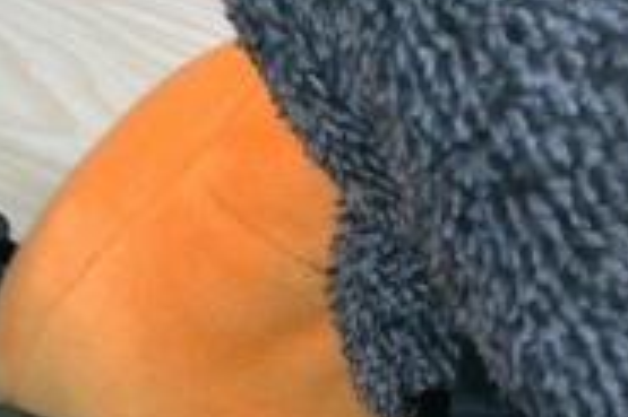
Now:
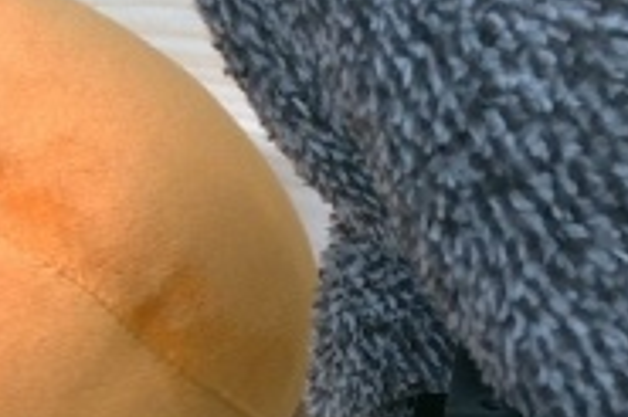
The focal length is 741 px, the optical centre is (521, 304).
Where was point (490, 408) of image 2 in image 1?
on the gripper
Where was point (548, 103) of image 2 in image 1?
moved
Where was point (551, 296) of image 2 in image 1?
moved
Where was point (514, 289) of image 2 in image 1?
moved
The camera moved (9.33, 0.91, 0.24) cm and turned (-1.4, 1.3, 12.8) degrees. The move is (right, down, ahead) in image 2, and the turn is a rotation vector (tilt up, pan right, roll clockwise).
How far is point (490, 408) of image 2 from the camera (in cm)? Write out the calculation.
Same point in image 1: it moves with the camera, so can't triangulate
Depth by eye ≈ 7.8 cm
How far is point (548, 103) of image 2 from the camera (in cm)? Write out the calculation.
Same point in image 1: it moved, so can't triangulate
Depth by eye ≈ 7.0 cm
